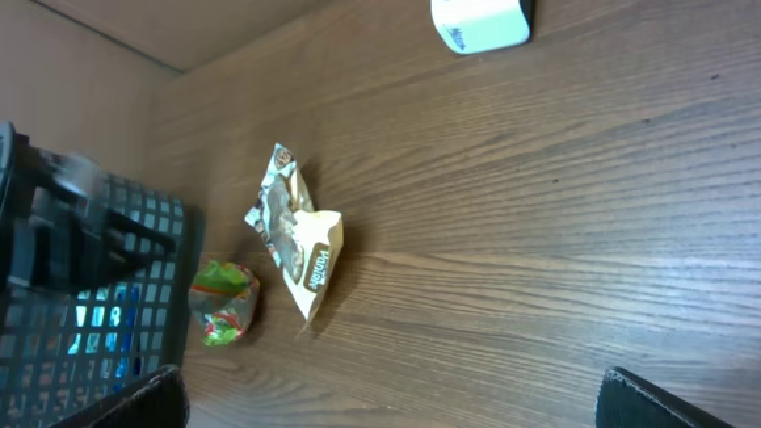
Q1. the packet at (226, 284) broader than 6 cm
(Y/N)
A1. Y.

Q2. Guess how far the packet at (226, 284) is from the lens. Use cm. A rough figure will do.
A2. 58 cm, roughly.

